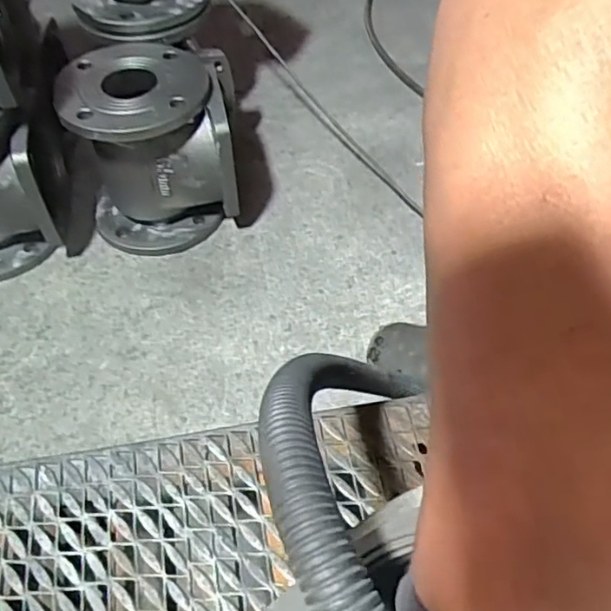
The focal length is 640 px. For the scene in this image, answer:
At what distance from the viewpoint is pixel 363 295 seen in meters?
0.77

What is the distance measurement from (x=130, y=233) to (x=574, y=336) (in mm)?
727

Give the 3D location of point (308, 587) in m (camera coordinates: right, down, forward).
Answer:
(0.001, 0.083, 0.188)

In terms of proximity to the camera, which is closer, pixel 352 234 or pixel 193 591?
pixel 193 591

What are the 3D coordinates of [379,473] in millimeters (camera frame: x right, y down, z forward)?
(52, 117, 447)

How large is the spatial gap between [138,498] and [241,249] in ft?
1.41

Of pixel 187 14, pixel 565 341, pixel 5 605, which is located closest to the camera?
pixel 565 341

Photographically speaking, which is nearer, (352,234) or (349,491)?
(349,491)

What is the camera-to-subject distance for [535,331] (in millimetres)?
153

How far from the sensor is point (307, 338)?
0.74m

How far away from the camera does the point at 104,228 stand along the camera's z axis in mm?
819

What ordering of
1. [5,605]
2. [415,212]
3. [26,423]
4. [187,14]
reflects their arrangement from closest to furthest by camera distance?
[5,605]
[26,423]
[187,14]
[415,212]

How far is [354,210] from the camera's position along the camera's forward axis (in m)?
0.85

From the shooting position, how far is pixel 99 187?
89.1cm

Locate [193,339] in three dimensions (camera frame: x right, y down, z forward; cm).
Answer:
(-12.8, 3.9, 73.7)

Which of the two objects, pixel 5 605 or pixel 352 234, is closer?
pixel 5 605

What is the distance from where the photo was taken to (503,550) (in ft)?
0.45

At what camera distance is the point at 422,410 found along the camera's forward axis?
0.47 metres

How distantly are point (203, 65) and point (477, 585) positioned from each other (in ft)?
2.34

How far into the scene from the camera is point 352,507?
0.43 meters

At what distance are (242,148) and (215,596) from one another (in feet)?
2.10

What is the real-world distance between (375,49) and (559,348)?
3.115 ft

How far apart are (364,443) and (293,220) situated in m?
0.44
